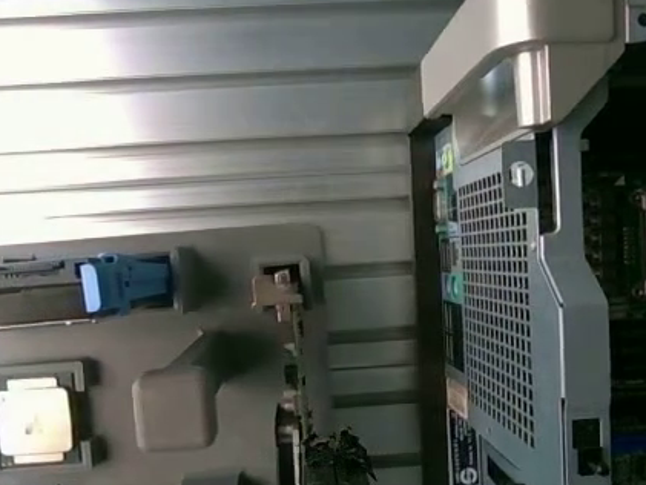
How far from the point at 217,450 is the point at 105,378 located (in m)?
0.079

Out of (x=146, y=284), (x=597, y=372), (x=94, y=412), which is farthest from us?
(x=94, y=412)

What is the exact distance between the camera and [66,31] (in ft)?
1.187

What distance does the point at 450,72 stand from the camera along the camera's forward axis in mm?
268

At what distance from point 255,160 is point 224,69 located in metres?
0.057

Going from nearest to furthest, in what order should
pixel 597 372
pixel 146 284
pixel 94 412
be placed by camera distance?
pixel 597 372 → pixel 146 284 → pixel 94 412

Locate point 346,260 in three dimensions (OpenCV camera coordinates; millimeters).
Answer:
(14, 11, 368)

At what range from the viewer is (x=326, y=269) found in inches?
14.44

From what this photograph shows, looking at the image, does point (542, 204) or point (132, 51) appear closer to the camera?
point (542, 204)

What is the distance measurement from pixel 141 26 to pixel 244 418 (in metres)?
0.242

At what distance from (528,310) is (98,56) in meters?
0.284

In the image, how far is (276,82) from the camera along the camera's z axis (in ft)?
1.206

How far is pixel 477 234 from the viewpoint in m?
0.289

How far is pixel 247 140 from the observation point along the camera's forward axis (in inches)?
14.42

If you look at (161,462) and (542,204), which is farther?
(161,462)

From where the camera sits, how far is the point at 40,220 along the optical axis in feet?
1.174

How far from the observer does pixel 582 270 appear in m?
0.215

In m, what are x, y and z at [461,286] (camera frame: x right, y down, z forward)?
(0.072, 0.023, 0.317)

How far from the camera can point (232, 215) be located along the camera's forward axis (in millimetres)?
364

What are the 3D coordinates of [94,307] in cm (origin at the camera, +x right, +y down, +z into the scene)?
(-7.6, 2.2, 19.8)

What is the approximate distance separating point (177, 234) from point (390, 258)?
0.422 feet

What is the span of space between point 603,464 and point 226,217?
0.242 meters

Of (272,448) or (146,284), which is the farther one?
(272,448)
